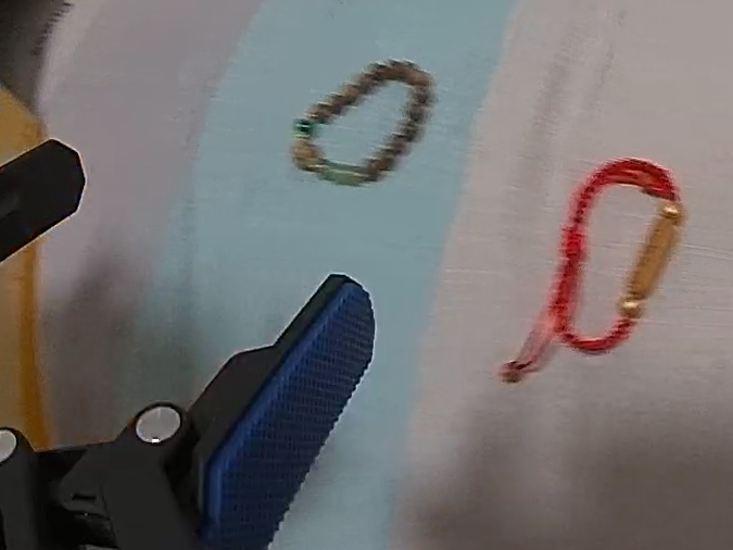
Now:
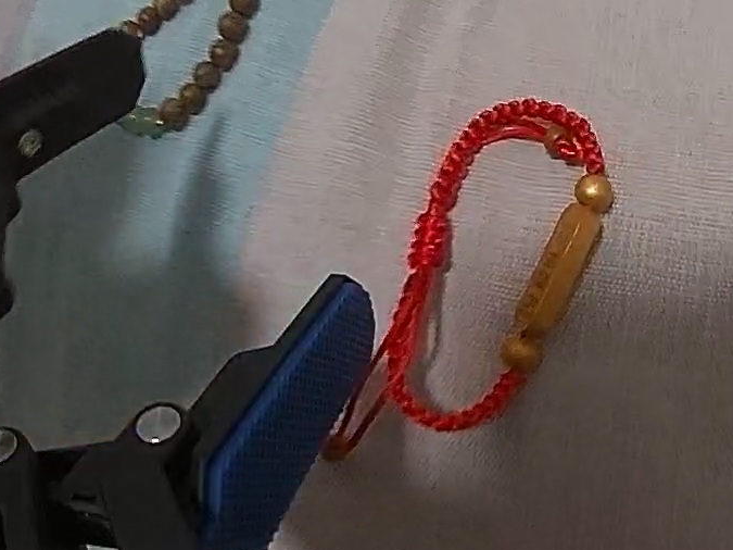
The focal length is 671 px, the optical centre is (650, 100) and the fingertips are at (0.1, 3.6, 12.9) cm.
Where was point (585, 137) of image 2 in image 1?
[665, 180]
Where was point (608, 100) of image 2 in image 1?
[678, 158]
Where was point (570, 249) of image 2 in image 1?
[660, 243]
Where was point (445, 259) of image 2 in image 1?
[581, 254]
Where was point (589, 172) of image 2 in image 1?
[669, 201]
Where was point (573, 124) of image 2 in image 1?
[657, 173]
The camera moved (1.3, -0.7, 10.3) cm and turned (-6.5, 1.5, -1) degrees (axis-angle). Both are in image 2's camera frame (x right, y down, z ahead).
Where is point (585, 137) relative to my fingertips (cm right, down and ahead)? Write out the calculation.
Match in image 1: (665, 180)
Lens distortion: small
With the camera's turn undone = (665, 180) rotated by (6.5, -1.5, 1) degrees = (647, 104)
Parallax in x = 647 - 585 = 62 px
Pixels from centre = 647 - 650 = -3 px
Depth = (focal length * move right - pixels from centre * move ahead) / parallax = (671 * 1.3 - (-3) * 10.3) / 62 = (872.3 - (-30.9)) / 62 = 903.2 / 62 = 14.6 cm
Right of the camera = (x - centre x) * depth / focal length = (585 - 650) * 14.6 / 671 = -1.4 cm
Down from the camera = (y - centre y) * depth / focal length = (137 - 100) * 14.6 / 671 = 0.8 cm
From the fingertips = (right, down, depth) - fingertips = (-1.4, 0.8, 14.6) - (0.1, 3.6, 12.9) = (-1.5, -2.8, 1.7) cm
Is that point where the fingertips would close? no
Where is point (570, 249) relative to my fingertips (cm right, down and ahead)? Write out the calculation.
Match in image 1: (660, 243)
Lens distortion: small
With the camera's turn undone = (660, 243) rotated by (6.5, -1.5, 1) degrees = (641, 165)
Parallax in y = 165 - 249 = -84 px
Pixels from centre = 165 - 100 = 65 px
Depth = (focal length * move down - pixels from centre * move ahead) / parallax = (671 * (-0.7) - 65 * 10.3) / (-84) = (-469.7 - 669.5) / (-84) = -1139.2 / (-84) = 13.6 cm
Right of the camera = (x - centre x) * depth / focal length = (570 - 650) * 13.6 / 671 = -1.6 cm
Down from the camera = (y - centre y) * depth / focal length = (249 - 100) * 13.6 / 671 = 3.0 cm
From the fingertips = (right, down, depth) - fingertips = (-1.6, 3.0, 13.6) - (0.1, 3.6, 12.9) = (-1.7, -0.6, 0.7) cm
Is that point where the fingertips would close? maybe
